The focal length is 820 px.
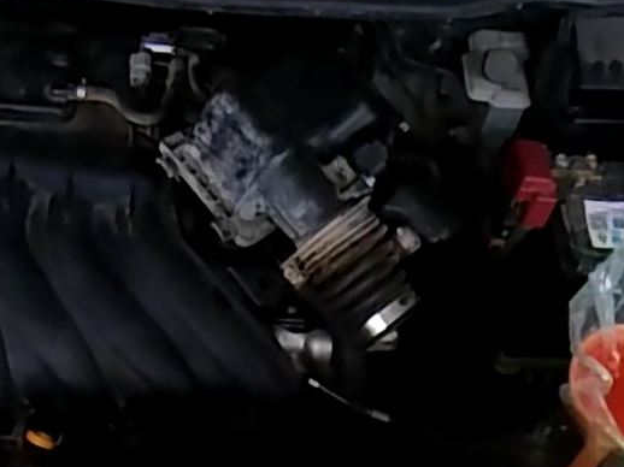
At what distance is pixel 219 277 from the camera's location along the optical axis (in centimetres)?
72.8

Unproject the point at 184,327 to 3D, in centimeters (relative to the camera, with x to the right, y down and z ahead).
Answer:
(-11.2, 8.3, 71.3)

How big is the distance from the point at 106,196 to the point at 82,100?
0.095 m

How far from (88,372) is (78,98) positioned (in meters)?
0.251

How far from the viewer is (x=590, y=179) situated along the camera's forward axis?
782 millimetres

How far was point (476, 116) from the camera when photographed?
95.8cm

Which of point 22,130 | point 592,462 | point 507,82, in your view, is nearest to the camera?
point 592,462

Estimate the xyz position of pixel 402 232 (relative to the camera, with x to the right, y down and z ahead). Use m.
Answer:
(0.077, 0.000, 0.699)

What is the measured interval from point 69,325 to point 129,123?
0.628 feet

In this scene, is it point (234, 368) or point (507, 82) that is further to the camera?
point (507, 82)

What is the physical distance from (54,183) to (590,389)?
0.487m

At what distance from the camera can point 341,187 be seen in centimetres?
68.7

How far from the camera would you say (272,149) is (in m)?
0.664

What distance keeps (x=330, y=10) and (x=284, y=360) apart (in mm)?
310

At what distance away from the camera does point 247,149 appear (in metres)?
0.659

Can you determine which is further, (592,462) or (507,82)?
(507,82)

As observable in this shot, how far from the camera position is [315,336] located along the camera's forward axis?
0.747 metres

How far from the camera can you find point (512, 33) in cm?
94.4

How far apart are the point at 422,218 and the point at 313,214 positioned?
0.096 meters

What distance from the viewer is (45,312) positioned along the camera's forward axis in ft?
2.296

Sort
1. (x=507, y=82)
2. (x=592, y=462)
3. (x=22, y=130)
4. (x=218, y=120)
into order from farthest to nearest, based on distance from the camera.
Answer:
(x=507, y=82) → (x=22, y=130) → (x=218, y=120) → (x=592, y=462)

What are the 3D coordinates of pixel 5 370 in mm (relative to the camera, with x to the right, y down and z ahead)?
(-269, 120, 709)
